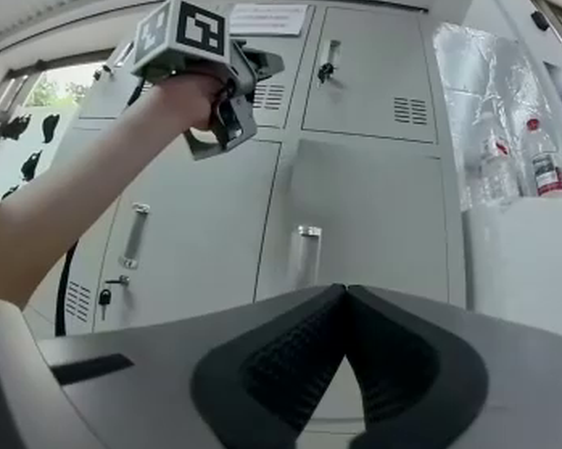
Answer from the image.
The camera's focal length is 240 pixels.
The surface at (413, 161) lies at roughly 36.9 cm from the camera.
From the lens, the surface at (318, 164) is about 39.7 cm away.
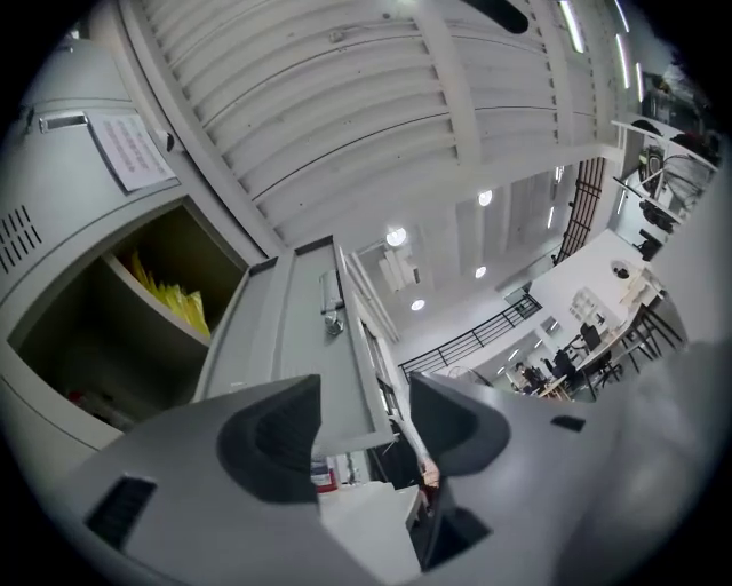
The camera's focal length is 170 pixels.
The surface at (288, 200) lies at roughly 124.9 cm from the camera.
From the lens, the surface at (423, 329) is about 714.5 cm away.
